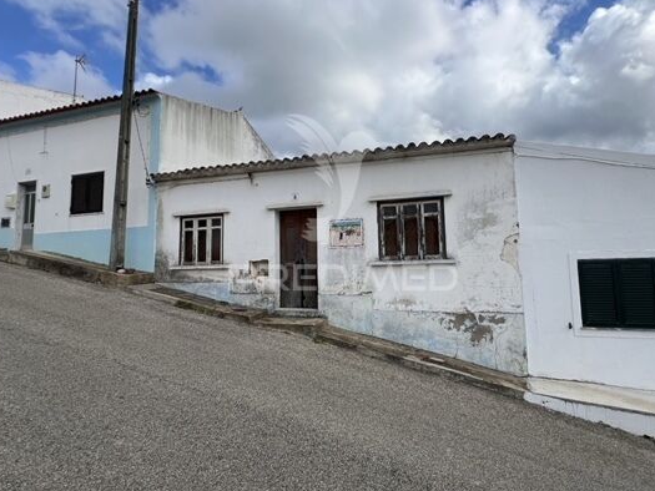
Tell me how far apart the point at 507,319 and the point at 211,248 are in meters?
6.03

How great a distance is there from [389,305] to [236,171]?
4167 millimetres

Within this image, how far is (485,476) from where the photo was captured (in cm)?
378

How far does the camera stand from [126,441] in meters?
3.67

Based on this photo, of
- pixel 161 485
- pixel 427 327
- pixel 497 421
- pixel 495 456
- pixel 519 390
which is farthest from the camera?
pixel 427 327

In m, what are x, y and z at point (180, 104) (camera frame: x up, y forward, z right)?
(3.54, 11.18, -3.66)

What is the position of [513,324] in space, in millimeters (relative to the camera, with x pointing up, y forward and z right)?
(-1281, 7102, 3011)

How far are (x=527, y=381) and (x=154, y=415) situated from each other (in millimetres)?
5238

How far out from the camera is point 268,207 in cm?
897

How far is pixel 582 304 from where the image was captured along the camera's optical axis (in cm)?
677

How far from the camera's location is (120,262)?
10212 millimetres

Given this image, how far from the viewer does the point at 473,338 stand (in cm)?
735

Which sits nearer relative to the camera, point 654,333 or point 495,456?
point 495,456

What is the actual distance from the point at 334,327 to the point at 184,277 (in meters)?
3.64

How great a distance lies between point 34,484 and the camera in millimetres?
3026

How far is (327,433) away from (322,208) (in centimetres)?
500

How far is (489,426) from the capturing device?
16.2ft

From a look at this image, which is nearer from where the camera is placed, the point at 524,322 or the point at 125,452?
the point at 125,452

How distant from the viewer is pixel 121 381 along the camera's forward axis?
482 cm

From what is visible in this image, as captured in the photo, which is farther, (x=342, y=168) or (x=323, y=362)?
(x=342, y=168)

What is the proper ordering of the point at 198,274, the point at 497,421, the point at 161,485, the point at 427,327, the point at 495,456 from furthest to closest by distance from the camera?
the point at 198,274 > the point at 427,327 > the point at 497,421 > the point at 495,456 > the point at 161,485

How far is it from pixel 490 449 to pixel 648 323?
3853 mm

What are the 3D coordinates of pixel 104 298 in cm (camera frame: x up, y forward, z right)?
(-98, 844, -414)
